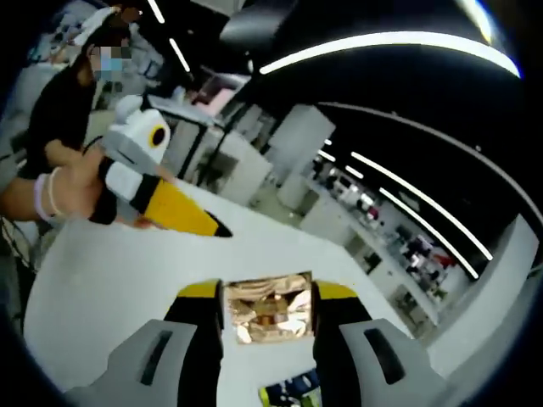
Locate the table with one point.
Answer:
(110, 288)

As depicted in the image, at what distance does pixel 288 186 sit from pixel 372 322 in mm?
3842

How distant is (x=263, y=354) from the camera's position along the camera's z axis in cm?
21.5

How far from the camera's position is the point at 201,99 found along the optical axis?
2.347 feet

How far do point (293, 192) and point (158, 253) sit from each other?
3694 mm

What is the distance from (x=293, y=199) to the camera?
391.7 cm

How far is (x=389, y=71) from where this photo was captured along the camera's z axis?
1.566 metres

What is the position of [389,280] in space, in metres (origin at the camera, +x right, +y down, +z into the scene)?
(1.428, 0.916, 1.644)

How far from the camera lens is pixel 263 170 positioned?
2.168 meters

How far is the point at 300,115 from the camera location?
3998 millimetres

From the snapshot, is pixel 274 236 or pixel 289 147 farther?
pixel 289 147

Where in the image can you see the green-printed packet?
[293, 394]

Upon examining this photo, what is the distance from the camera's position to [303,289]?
4.54 inches

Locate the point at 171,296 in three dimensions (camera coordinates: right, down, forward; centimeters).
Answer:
(-14.8, 14.1, 21.6)

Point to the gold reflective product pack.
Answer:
(267, 318)

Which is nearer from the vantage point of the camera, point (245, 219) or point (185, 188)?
point (185, 188)

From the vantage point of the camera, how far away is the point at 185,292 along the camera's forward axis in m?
0.086

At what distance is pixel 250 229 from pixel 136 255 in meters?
0.369

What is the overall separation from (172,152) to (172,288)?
1826 mm

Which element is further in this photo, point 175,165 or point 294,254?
point 175,165
